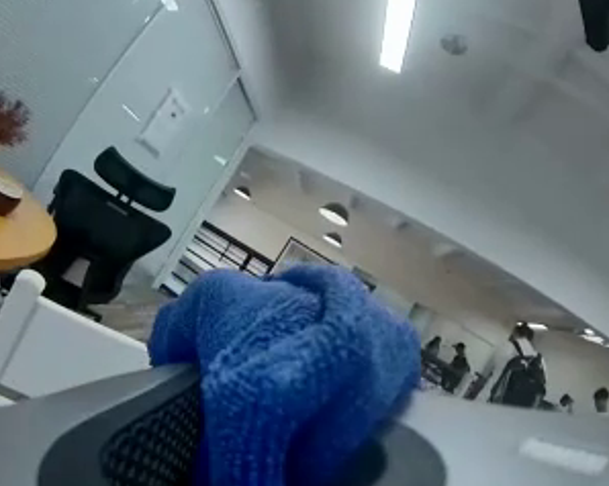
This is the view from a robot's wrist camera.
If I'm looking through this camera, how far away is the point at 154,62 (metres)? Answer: 1.62 m
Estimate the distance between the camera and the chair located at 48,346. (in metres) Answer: 0.22 m
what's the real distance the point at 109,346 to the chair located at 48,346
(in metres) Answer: 0.06 m
